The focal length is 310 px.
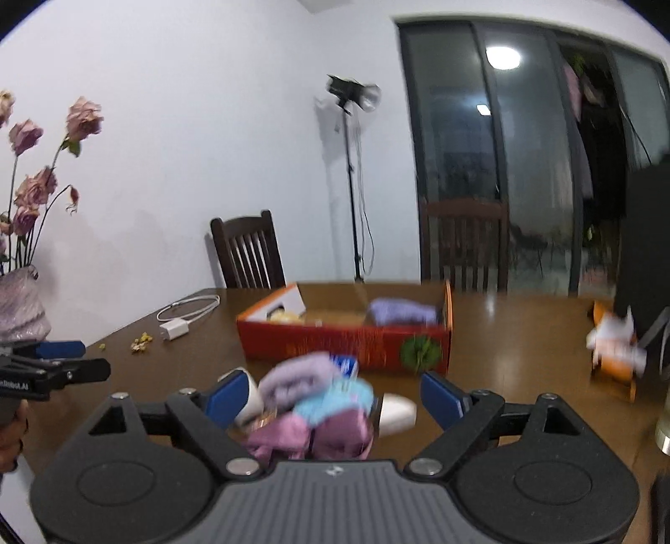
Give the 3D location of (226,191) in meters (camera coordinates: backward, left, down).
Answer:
(-1.082, 0.425, -0.423)

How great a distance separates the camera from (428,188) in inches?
75.89

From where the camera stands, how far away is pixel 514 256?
74.31 inches

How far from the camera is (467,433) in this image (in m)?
0.069

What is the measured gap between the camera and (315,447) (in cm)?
25.6

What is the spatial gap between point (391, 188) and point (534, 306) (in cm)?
150.8

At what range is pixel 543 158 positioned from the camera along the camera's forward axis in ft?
5.127

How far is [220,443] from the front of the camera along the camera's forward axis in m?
0.064

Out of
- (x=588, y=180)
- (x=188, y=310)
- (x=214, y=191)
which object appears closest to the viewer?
(x=188, y=310)

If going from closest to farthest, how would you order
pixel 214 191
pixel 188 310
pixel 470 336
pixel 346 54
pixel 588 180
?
pixel 470 336 → pixel 188 310 → pixel 214 191 → pixel 346 54 → pixel 588 180

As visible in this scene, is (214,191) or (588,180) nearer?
(214,191)

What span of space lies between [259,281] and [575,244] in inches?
77.93

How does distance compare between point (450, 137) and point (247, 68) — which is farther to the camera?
point (450, 137)

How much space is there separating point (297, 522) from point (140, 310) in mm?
906

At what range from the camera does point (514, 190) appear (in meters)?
1.719

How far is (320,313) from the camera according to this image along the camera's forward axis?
669 millimetres

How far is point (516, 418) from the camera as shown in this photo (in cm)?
8.3

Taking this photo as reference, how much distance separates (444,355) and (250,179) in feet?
3.766

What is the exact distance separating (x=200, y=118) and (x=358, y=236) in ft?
4.312

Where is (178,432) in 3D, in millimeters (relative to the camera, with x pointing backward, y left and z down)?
(-76, 46, 37)

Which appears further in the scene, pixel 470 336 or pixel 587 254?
pixel 587 254

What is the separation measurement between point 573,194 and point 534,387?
6.378 feet

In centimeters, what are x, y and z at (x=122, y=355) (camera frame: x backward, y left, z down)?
(-53.2, 44.9, 11.1)
